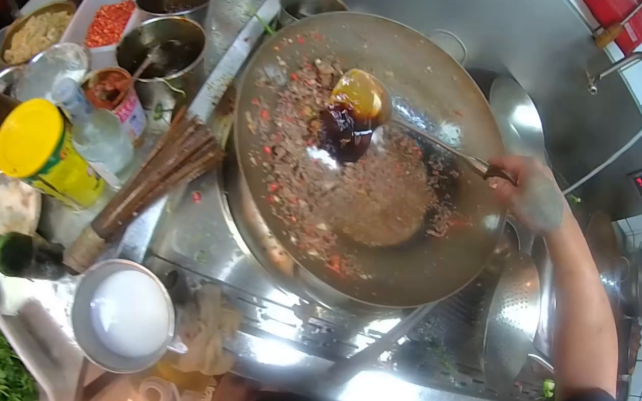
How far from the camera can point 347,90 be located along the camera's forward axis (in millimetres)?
505

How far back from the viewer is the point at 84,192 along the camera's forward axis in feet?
1.281

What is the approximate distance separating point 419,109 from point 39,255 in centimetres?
72.1

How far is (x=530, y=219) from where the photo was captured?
30.6cm

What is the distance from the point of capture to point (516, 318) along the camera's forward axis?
65.9 cm

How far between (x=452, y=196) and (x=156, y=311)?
57.6 cm

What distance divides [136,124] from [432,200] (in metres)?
0.558

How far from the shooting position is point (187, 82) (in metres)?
0.453

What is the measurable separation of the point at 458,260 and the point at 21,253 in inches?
27.39

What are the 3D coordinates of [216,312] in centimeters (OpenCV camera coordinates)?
(-14.5, 15.5, 40.0)

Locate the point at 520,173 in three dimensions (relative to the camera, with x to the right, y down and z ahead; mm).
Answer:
(246, -44, 329)

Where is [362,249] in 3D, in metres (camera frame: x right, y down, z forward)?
(0.071, 0.080, 0.520)

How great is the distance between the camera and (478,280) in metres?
0.661

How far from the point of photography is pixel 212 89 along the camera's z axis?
0.538 meters

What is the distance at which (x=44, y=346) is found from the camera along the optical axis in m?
0.324

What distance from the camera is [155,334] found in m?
0.366
